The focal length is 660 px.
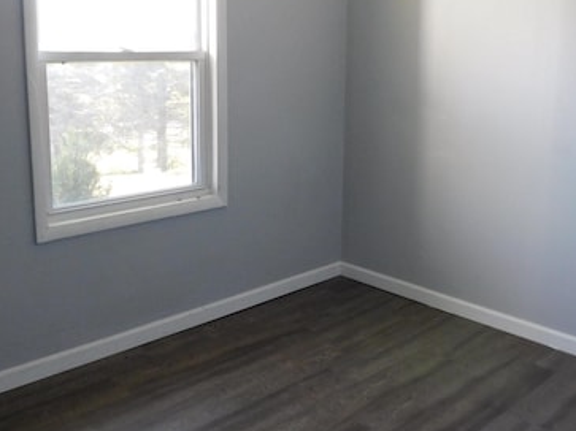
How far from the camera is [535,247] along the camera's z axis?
3.23m

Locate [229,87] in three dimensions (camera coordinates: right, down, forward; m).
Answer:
(-0.30, -0.64, 3.28)

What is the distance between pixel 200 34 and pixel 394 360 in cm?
180

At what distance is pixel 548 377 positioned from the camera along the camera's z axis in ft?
9.64

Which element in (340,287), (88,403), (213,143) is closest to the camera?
(88,403)

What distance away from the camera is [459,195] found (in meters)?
3.49

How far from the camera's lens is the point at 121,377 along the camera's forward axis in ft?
9.52

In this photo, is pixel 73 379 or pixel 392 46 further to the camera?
pixel 392 46

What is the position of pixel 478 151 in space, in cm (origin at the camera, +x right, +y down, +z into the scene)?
(97, -33, 336)

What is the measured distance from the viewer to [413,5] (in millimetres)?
3467

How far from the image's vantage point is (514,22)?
3.09 meters

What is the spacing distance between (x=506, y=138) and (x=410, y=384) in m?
1.27

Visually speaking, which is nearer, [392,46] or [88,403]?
[88,403]

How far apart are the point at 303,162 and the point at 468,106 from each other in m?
0.96

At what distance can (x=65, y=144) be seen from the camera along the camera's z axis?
281 centimetres

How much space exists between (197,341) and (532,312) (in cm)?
164

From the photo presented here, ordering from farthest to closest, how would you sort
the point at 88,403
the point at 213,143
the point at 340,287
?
the point at 340,287
the point at 213,143
the point at 88,403

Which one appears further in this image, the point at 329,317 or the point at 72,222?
the point at 329,317

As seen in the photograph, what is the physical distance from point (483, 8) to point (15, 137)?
2.24 m

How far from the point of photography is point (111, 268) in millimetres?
3022

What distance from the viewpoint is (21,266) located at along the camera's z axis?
2.73m

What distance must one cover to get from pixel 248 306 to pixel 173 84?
1268mm

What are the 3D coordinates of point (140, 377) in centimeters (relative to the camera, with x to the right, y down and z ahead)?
(-63, 69, 290)
